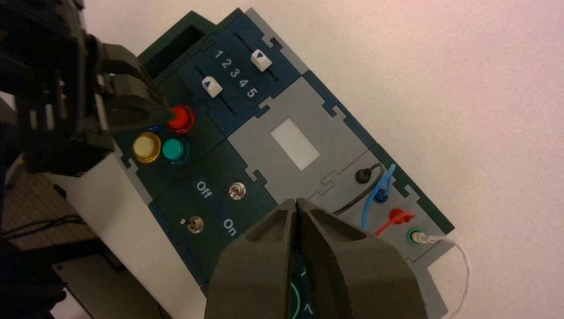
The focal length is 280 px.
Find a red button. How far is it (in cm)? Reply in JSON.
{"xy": [181, 124], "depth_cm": 29.1}
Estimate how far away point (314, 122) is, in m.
0.279
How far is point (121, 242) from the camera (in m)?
0.376
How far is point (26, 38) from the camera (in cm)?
15.6
